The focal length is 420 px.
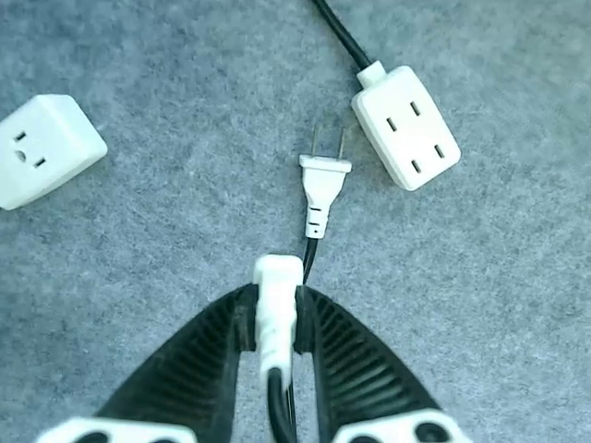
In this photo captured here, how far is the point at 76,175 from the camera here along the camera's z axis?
0.192 meters

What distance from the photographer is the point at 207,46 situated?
0.185 metres

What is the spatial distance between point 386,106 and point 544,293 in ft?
0.479

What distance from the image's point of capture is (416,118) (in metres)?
0.183

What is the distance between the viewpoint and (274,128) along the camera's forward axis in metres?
0.197

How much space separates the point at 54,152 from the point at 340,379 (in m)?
0.148

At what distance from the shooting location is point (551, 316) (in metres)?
0.242

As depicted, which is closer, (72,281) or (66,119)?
(66,119)

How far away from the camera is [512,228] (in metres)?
0.225

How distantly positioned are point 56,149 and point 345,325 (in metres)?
0.138

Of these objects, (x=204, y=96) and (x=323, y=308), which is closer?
(x=323, y=308)

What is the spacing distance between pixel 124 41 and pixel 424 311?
199mm

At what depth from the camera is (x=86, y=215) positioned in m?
0.197

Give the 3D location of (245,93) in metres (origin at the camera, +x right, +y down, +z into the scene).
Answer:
(-0.029, -0.059, 0.191)

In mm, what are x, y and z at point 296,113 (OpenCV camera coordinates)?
(-6, -51, 196)

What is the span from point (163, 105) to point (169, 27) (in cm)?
3.3

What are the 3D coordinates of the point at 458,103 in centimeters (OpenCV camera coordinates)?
(7.3, -5.8, 20.4)

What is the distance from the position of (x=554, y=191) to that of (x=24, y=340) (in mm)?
284

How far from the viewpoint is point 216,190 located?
0.660 feet

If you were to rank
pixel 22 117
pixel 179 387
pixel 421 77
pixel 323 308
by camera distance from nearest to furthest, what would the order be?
1. pixel 179 387
2. pixel 323 308
3. pixel 22 117
4. pixel 421 77

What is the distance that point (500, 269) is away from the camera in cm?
23.0

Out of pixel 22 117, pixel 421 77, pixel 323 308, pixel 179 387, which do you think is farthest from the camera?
pixel 421 77

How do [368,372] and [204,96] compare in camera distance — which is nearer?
[368,372]
